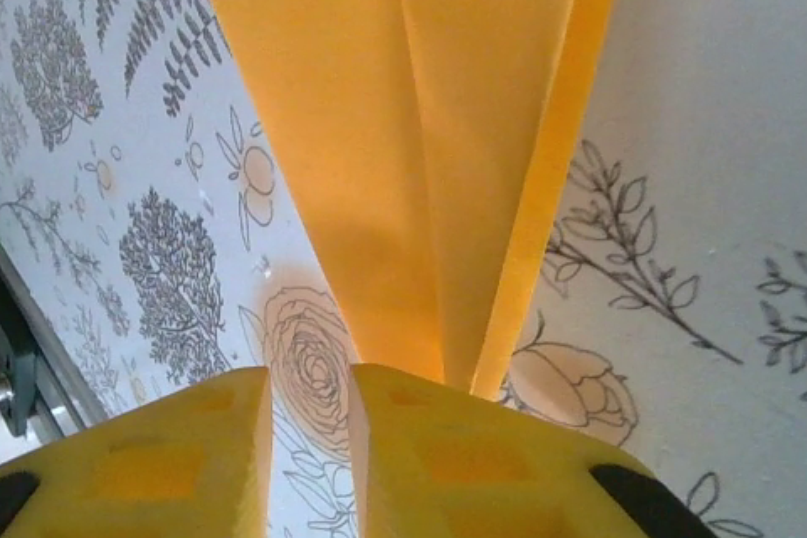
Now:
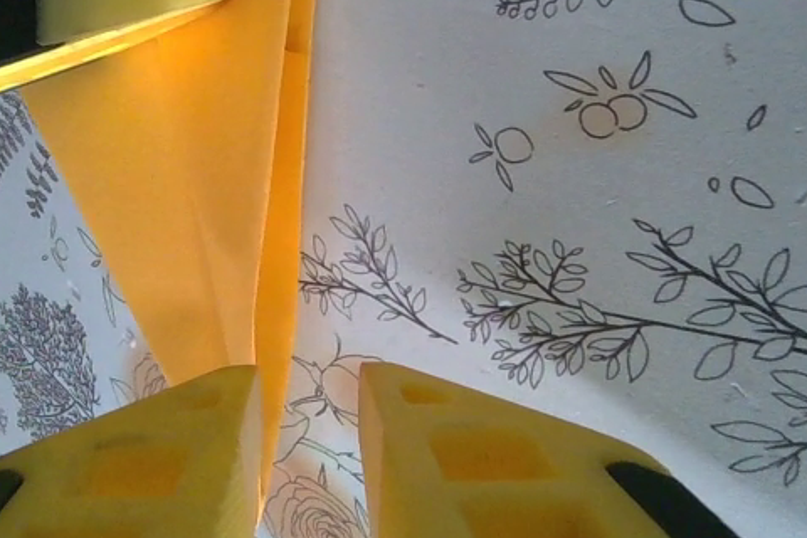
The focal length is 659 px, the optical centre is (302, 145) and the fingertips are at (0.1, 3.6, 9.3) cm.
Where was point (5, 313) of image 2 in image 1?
[134, 216]
